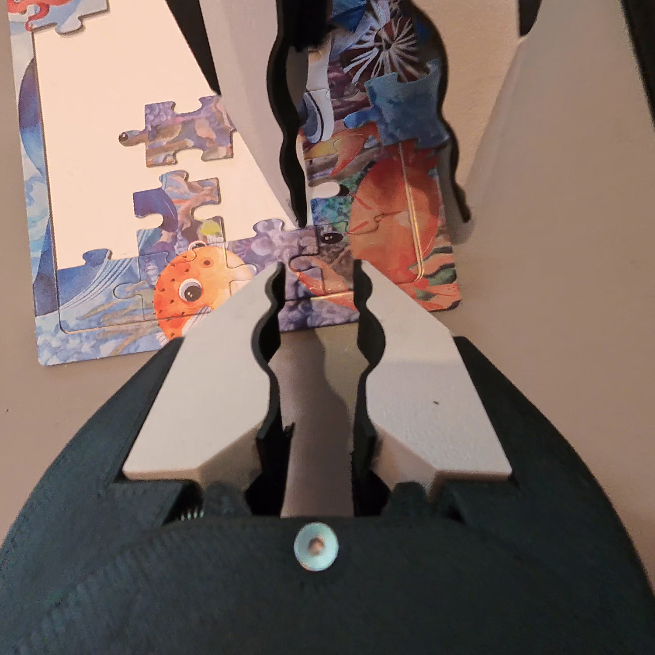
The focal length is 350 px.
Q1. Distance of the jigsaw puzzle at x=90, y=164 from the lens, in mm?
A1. 179 millimeters.

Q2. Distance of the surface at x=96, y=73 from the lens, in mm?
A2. 177 millimeters.

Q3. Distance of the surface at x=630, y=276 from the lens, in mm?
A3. 157 millimeters.

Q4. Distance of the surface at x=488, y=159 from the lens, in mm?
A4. 161 millimeters.

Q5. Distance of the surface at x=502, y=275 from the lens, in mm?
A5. 162 millimeters.

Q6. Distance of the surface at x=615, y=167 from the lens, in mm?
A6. 157 millimeters.

